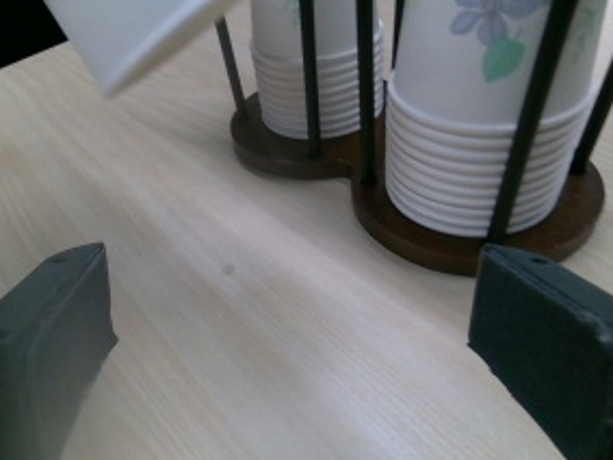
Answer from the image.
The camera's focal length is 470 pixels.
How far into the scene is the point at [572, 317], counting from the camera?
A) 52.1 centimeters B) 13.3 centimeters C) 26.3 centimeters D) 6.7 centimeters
D)
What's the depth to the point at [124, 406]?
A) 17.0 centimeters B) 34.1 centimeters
A)
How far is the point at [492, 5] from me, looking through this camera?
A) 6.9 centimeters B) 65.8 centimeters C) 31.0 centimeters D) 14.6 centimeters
D)
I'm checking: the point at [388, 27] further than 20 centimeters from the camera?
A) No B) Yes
B)
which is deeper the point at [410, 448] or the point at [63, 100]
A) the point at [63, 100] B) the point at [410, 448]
A)
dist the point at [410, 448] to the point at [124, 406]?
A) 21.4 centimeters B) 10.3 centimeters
B)
